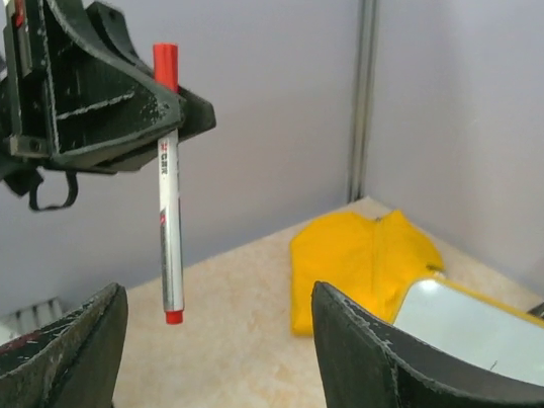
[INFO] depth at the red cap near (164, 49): 21.0 cm
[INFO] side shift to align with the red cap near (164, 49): 2.8 cm to the left
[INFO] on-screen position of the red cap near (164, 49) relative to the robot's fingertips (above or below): above
